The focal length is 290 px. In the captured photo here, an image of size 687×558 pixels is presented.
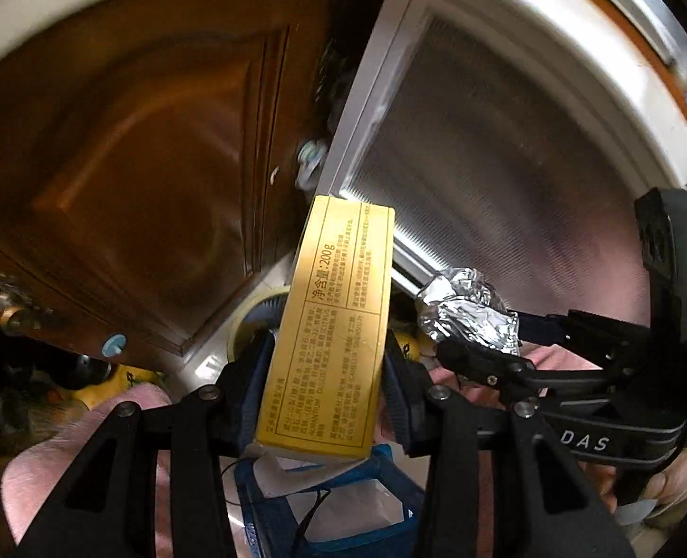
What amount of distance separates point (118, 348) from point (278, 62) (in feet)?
1.266

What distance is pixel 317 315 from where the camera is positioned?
11.1 centimetres

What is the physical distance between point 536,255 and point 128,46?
0.403 m

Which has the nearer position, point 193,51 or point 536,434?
point 536,434

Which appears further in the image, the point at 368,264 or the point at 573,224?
the point at 573,224

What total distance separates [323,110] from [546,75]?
27.9 cm

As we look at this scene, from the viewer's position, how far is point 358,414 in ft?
0.308

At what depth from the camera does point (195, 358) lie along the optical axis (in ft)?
2.027

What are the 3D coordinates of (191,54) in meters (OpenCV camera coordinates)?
(-0.096, -0.143, 0.127)

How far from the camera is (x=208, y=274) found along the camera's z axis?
420 millimetres

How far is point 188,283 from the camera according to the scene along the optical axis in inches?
14.91

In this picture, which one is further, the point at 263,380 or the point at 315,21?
the point at 315,21

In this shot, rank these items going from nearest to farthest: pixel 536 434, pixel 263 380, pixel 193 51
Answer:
pixel 536 434, pixel 263 380, pixel 193 51

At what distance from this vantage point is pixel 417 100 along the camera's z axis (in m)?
0.231

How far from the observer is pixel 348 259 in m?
0.126

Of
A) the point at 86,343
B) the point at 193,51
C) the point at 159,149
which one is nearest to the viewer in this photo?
the point at 193,51

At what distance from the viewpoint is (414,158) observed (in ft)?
0.945

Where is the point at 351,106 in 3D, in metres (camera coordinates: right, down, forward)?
(0.010, -0.176, 0.262)

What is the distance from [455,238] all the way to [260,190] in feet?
0.852

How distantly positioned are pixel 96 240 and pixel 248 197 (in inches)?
8.39

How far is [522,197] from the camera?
0.246 metres

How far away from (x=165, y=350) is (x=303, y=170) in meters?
0.399

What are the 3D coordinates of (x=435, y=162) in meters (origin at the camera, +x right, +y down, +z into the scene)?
(0.097, -0.120, 0.278)
